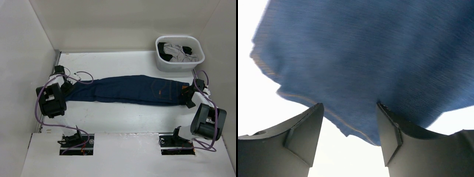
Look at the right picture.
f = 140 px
**Question:** Along the camera's optical axis, how much farther is the surface at (284,73) than the blurred denim hem at (360,66) (centimeters)? Digits only.
**Answer:** 4

**Question:** Quick one: the surface at (435,99) nearer the lens than the surface at (306,108)? Return a boolean.
**Answer:** True

**Question:** At what distance from the camera does the surface at (424,137) appear (centimeters)? Digits only.
**Answer:** 6

**Question:** What's the range from the camera to the surface at (264,48) (centimeters)? Digits only.
**Answer:** 15

**Question:** camera to the surface at (322,166) distance pls
Answer in centimeters. Digits only.
**Answer:** 29

**Question:** Please tell me the depth of the surface at (274,129) as seen from the camera. Answer in centimeters. Digits only.
**Answer:** 8

